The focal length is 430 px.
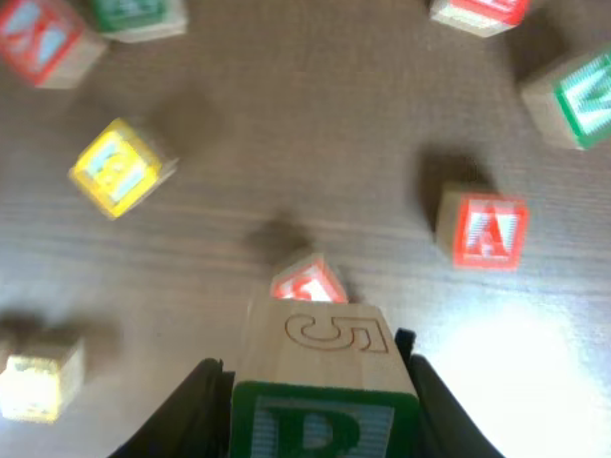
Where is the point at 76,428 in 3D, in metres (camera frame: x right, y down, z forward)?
(-0.150, 0.130, 0.275)

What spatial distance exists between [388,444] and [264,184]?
6.69 inches

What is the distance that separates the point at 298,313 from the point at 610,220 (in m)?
0.216

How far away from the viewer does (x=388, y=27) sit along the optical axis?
8.08 inches

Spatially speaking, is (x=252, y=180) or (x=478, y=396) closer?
(x=252, y=180)

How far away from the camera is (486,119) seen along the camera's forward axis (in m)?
0.218

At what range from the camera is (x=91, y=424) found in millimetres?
274

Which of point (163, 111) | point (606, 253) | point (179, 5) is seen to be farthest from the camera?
point (606, 253)

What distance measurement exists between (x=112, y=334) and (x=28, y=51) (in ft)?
0.522

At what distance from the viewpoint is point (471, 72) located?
0.211m

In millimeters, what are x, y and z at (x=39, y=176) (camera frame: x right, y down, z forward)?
(-144, -28, 226)

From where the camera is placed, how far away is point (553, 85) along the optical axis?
0.187 m

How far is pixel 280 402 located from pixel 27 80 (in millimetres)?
224

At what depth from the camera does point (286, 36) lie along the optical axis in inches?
8.12

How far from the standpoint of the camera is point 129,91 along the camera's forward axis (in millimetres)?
213

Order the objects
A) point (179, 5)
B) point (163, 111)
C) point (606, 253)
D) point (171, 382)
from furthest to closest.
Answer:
1. point (171, 382)
2. point (606, 253)
3. point (163, 111)
4. point (179, 5)

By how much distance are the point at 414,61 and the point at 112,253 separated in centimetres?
18.9

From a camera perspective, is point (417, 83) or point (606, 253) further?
point (606, 253)

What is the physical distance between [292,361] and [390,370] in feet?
0.056

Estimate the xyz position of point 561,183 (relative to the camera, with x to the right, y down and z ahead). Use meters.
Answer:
(0.131, -0.024, 0.227)

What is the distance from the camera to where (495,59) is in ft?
0.687

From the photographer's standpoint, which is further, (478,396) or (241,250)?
(478,396)

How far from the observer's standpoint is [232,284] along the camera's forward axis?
24.4cm
